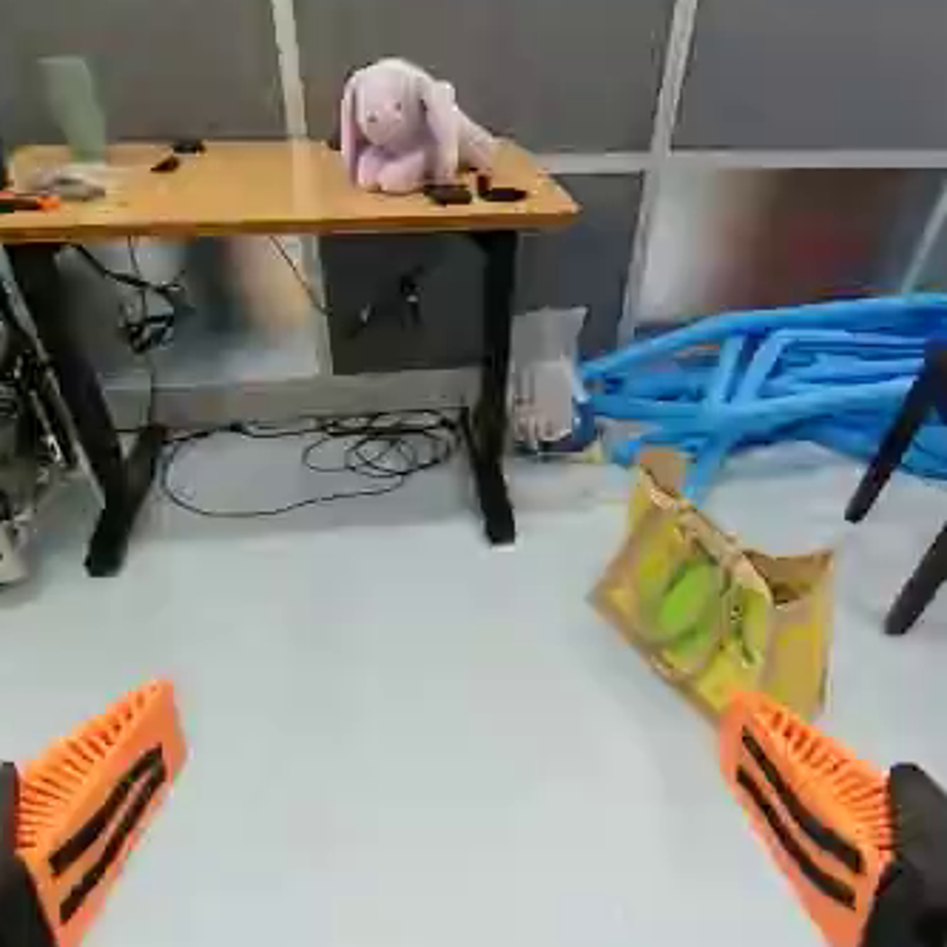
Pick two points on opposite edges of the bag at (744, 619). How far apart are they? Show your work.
True size ≈ 41.9 cm
Opposite edges: (623, 545), (827, 670)
Size in the image = √((827 - 623)² + (670 - 545)²) = 239 px
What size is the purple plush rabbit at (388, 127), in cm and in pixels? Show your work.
True size ≈ 19.8 cm
Opposite edges: (342, 141), (456, 108)
Size in the image = √((456 - 342)² + (141 - 108)²) = 119 px
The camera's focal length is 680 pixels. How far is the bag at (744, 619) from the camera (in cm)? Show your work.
Depth = focal length × true size / size in the image = 680 × 41.9 / 239 = 119.2 cm
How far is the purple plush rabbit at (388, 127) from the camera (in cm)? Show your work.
Depth = focal length × true size / size in the image = 680 × 19.8 / 119 = 113.1 cm
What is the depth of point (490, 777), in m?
1.119
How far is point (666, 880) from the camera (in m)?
0.994
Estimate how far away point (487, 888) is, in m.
0.982
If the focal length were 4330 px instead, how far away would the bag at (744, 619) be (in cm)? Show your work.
Depth = focal length × true size / size in the image = 4330 × 41.9 / 239 = 759.1 cm
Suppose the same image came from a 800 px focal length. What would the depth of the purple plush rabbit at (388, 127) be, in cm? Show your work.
Depth = focal length × true size / size in the image = 800 × 19.8 / 119 = 133.1 cm
